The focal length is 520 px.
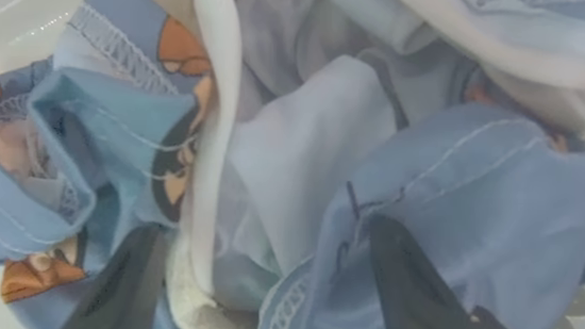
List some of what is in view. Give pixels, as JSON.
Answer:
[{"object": "clothes", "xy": [454, 199]}]

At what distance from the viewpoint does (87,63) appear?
0.100m

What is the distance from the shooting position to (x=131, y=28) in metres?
0.101

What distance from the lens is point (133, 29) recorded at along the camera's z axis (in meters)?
0.101

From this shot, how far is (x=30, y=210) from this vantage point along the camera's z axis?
11.0cm

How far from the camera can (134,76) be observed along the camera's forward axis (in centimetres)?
10.0

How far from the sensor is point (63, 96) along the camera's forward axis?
0.101 m

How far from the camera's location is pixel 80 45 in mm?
101
